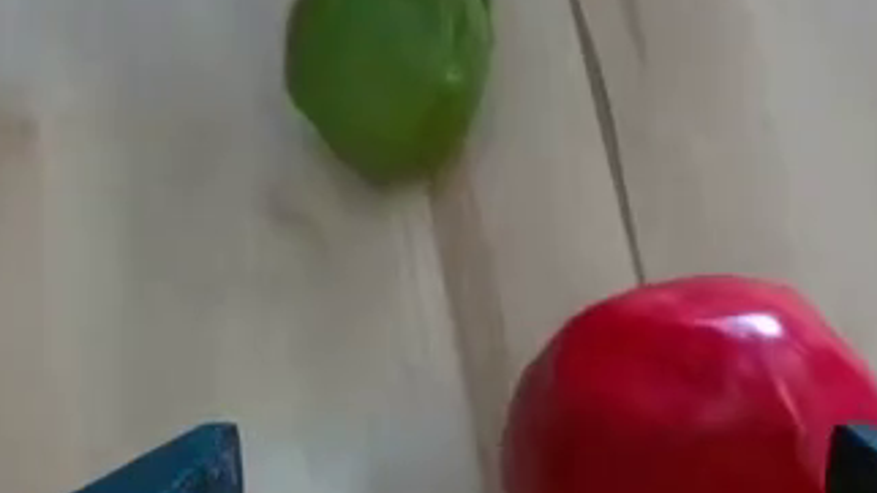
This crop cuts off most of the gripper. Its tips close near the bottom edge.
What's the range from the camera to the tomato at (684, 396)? Its depth is about 0.132 meters.
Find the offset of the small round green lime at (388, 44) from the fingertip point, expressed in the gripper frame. It needs 0.026 meters to the left, 0.047 meters up and 0.083 meters forward.
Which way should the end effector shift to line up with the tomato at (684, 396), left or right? That's right.
